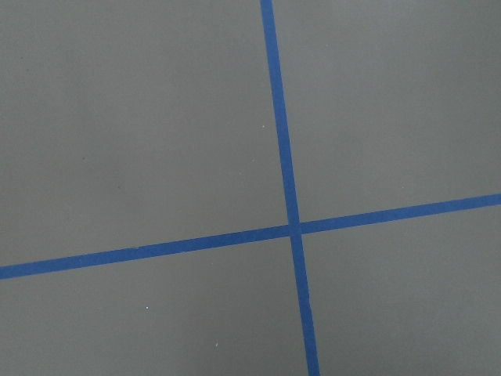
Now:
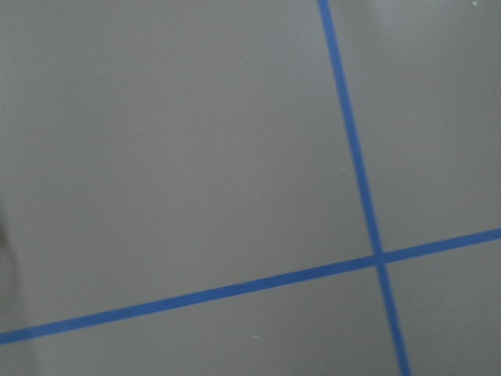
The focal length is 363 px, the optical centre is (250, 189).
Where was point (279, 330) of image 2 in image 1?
[176, 302]
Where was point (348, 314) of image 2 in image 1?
[255, 288]
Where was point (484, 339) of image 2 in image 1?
[401, 322]
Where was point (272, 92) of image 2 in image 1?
[184, 31]
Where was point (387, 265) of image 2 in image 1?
[301, 236]
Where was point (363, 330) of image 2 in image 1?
[270, 306]
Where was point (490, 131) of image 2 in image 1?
[428, 98]
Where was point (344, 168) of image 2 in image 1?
[262, 126]
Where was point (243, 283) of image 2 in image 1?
[136, 248]
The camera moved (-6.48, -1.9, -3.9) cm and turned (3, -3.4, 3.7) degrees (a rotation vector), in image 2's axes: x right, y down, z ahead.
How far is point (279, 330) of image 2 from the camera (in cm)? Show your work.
Match in image 1: (176, 302)
Lens distortion: small
Without the rotation = (176, 302) rotated by (-3, 3.4, -3.7) degrees = (205, 326)
Parallax in x = 205 - 279 = -74 px
Pixels from centre = 205 - 250 = -45 px
Depth = (focal length * move right - pixels from centre * move ahead) / parallax = (363 * (-6.48) - (-45) * (-3.9)) / (-74) = (-2352.24 - 175.5) / (-74) = -2527.74 / (-74) = 34.2 cm
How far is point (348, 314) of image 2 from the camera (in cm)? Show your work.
Match in image 1: (255, 288)
Lens distortion: small
Without the rotation = (255, 288) rotated by (-3, 3.4, -3.7) degrees = (284, 308)
Parallax in x = 284 - 348 = -64 px
Pixels from centre = 284 - 250 = 34 px
Depth = (focal length * move right - pixels from centre * move ahead) / parallax = (363 * (-6.48) - 34 * (-3.9)) / (-64) = (-2352.24 - (-132.6)) / (-64) = -2219.64 / (-64) = 34.7 cm
